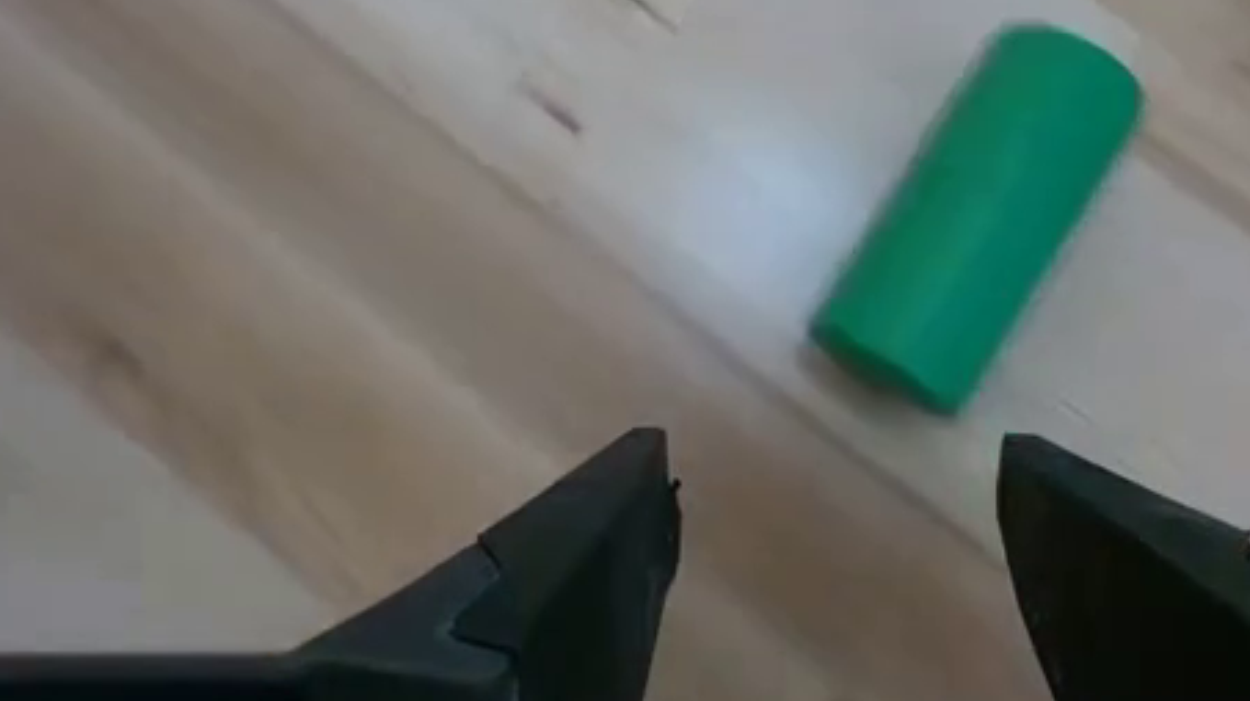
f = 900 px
how wide the green cylinder near column 1038, row 117 is? Reply in plain English. -> About 2.7 cm across.
How long does the green cylinder near column 1038, row 117 measure from end to end? Reply in plain English. -> Probably 6.3 cm.
